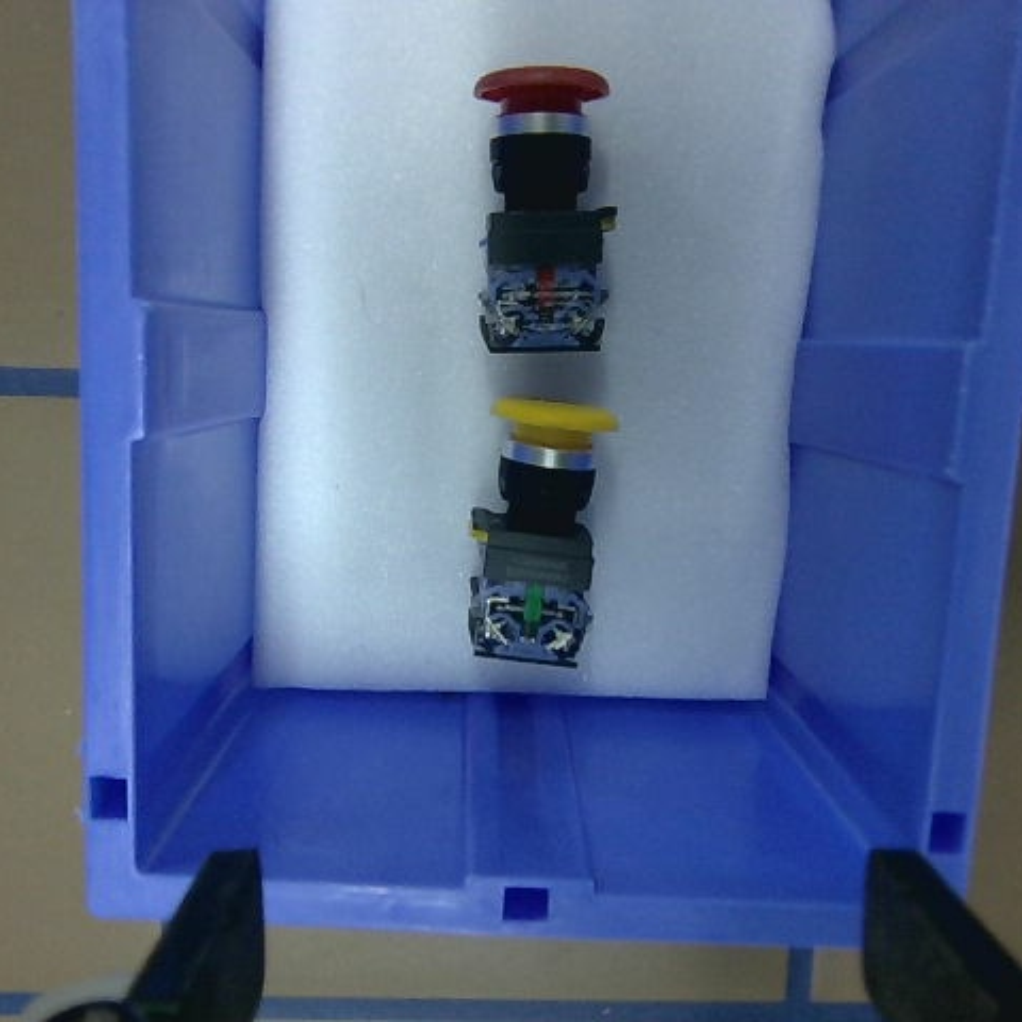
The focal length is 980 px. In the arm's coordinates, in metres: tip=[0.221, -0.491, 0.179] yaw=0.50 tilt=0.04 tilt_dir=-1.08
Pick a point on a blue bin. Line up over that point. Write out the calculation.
Blue bin: pixel (469, 814)
Where the gripper would land: (538, 644)
Gap right in the picture ≈ -0.020 m
Gap up in the picture ≈ -0.036 m
Picture right, in the arm's axes = (cos(yaw), sin(yaw)) = (cos(0.50), sin(0.50)) = (0.878, 0.479)
Picture up, in the arm's axes = (-sin(yaw), cos(yaw)) = (-0.479, 0.878)
Move = gap right * picture right + gap up * picture up = -0.020 * (0.878, 0.479) + (-0.036) * (-0.479, 0.878) = (0.000, -0.041) m
Target = tip + move = (0.221, -0.491) + (0.000, -0.041) = (0.221, -0.532) m
Length of the move = sqrt(0.000^2 + (-0.041)^2) = 0.041 m
Lined up before moving (within 0.02 m)? 0.041 >= 0.02, so no
